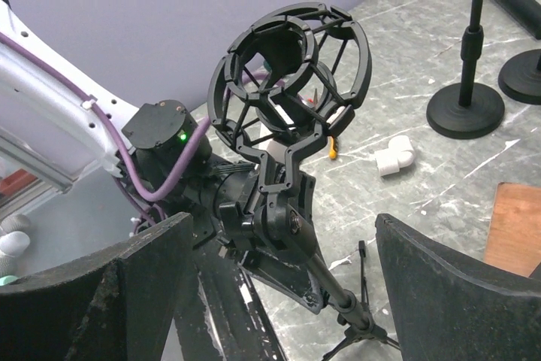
Suppose the image is cut in two down the middle and only the right piece is saved. Is the part of the wooden board at (536, 212) in the saved piece?
[a] yes
[b] no
Answer:
a
With the gripper at the image centre, which of its sides is less likely to bump the wooden board at (536, 212), right or left?
[a] right
[b] left
Answer:
b
